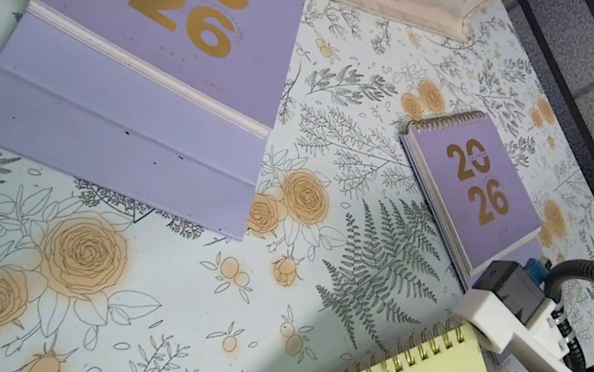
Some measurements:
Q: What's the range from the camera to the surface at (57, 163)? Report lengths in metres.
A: Approximately 0.274 m.
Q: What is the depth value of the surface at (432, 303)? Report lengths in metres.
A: Approximately 0.389 m.
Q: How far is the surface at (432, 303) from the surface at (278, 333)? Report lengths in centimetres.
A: Approximately 15.0 cm.
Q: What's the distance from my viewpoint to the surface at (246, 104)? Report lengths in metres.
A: Approximately 0.341 m.
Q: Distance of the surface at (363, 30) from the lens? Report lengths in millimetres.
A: Approximately 470 mm.
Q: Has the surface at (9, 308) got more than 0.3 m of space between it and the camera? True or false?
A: False.
